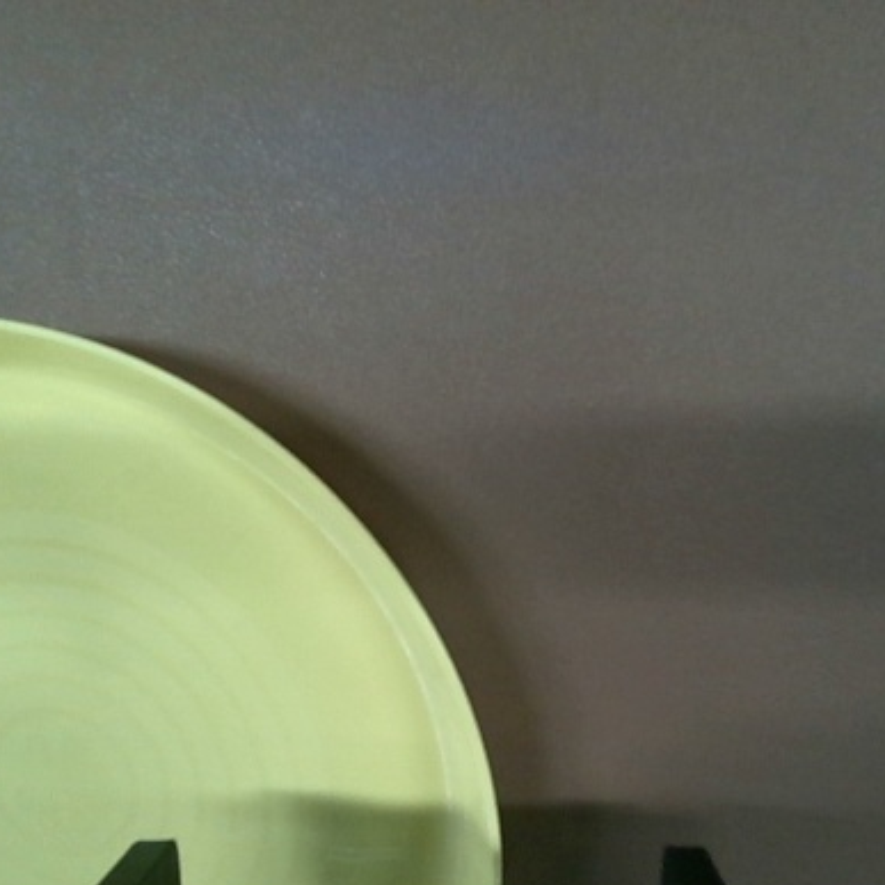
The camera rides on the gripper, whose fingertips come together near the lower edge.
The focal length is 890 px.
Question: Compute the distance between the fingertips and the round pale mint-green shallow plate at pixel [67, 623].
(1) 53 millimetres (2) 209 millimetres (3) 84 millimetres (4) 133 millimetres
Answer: (3)

